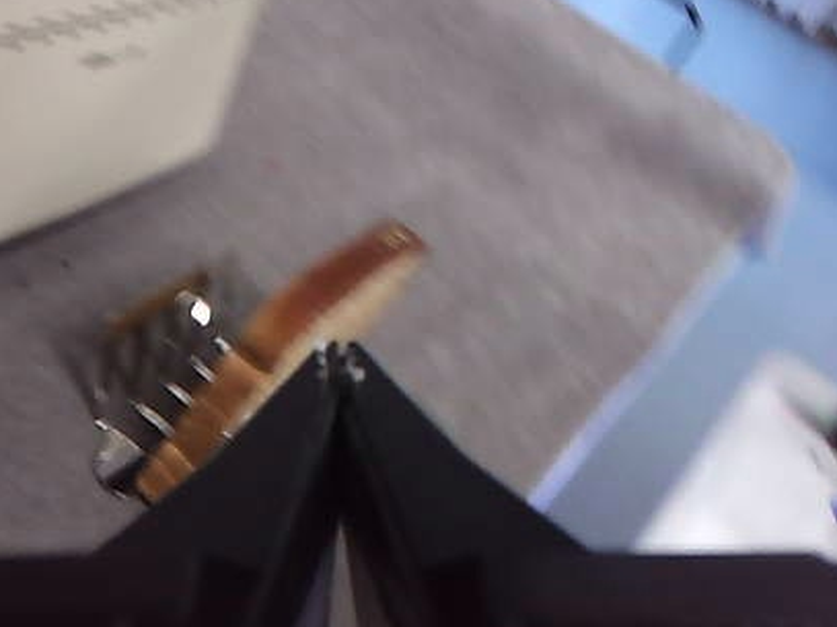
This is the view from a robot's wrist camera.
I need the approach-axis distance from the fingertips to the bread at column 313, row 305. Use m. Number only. 0.171
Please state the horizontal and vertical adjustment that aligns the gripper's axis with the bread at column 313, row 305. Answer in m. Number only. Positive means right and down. -0.009, 0.079
